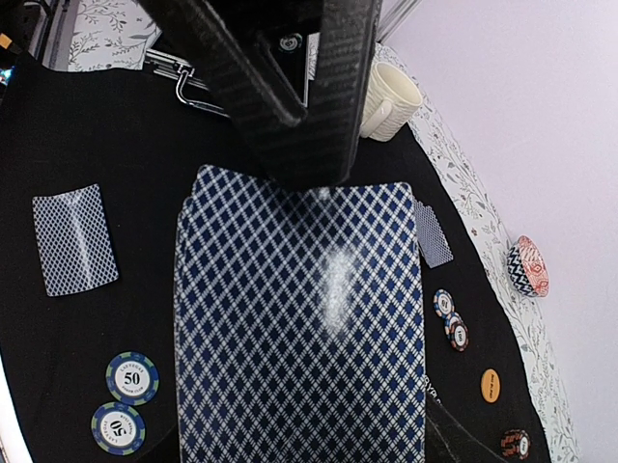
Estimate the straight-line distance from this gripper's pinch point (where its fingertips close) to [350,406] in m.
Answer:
0.031

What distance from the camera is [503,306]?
479 millimetres

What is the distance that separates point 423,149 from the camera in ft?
1.806

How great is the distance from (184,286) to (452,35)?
77.9 centimetres

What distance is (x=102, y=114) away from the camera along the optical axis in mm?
269

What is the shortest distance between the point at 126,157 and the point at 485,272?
1.695 ft

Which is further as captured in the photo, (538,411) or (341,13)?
(538,411)

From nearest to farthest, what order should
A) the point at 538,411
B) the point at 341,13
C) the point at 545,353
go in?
1. the point at 341,13
2. the point at 538,411
3. the point at 545,353

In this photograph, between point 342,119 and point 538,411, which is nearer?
point 342,119

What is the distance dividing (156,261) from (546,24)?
74.3 centimetres

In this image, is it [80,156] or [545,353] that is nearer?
[80,156]

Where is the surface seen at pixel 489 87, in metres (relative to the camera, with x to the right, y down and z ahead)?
(0.371, -0.297, 0.571)

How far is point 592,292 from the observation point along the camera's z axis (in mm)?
457

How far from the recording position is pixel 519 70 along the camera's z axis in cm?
50.7

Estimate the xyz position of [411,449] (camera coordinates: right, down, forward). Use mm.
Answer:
(23, 51, 62)

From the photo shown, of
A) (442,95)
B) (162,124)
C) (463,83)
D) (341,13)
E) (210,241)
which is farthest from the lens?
(442,95)

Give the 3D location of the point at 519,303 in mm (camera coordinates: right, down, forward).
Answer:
(383, 135, 511)

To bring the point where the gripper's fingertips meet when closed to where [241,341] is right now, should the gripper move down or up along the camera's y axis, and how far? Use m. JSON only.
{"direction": "up", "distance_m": 0.028}

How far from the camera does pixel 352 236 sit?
81 millimetres

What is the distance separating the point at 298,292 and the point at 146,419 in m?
0.201

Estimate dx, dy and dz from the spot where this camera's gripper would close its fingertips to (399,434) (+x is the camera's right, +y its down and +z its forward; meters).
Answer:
(0.019, -0.005, -0.029)

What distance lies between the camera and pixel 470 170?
625 millimetres

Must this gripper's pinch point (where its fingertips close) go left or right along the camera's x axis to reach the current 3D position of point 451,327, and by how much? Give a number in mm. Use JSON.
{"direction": "right", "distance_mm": 177}

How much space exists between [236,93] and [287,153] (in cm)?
1.7

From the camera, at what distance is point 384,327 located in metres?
0.073

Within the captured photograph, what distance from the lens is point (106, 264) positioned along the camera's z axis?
21.6cm

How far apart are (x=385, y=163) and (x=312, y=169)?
1.366 feet
